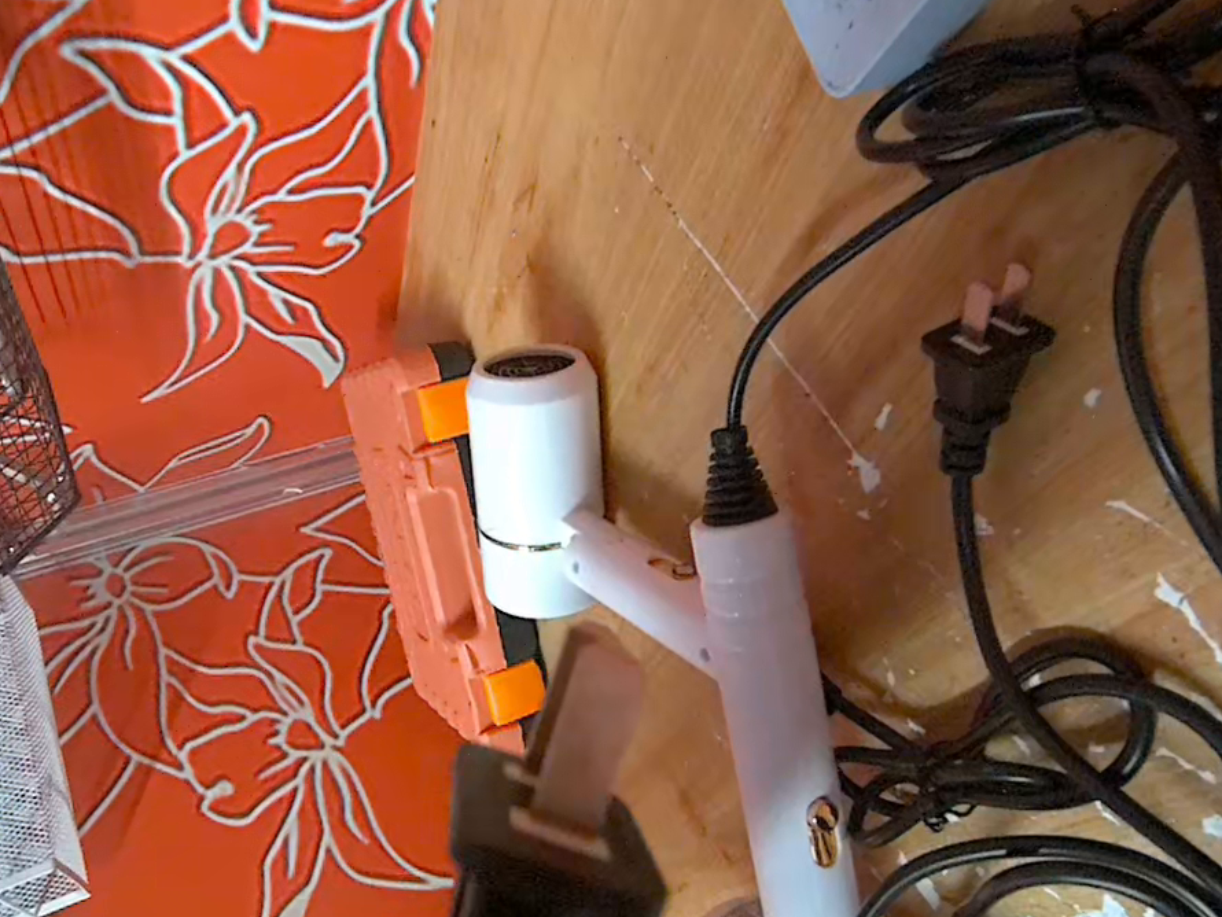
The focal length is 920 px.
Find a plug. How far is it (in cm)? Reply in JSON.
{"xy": [979, 350], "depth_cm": 22.5}
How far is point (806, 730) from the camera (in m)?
0.306
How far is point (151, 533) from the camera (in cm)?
92.2
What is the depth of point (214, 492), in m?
0.929
